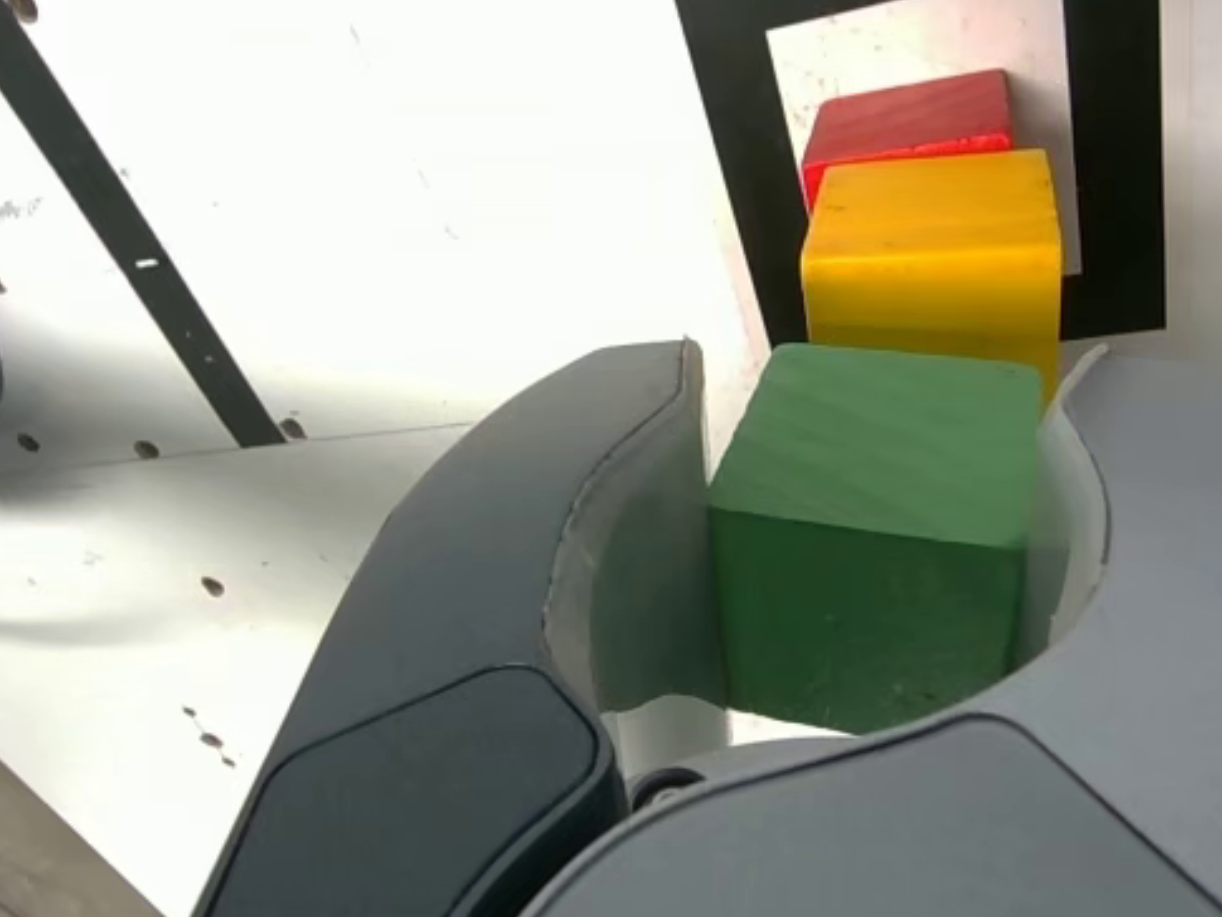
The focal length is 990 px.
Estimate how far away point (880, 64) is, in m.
0.21
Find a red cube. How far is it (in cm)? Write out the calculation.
Position in the image: (913, 107)
Edge pixels: (805, 157), (1008, 98)
Size in the image = √((1008 - 805)² + (157 - 98)²) = 211 px
Physical size ≈ 4.2 cm
Distance from the camera = focal length × physical size / size in the image = 990 × 4.2 / 211 = 19.7 cm
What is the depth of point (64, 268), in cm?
29.9
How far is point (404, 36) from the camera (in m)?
0.23
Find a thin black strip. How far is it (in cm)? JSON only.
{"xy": [109, 217], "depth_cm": 28.3}
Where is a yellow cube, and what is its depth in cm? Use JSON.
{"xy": [936, 255], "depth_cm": 15.5}
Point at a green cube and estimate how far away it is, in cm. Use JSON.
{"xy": [878, 520], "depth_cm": 11.4}
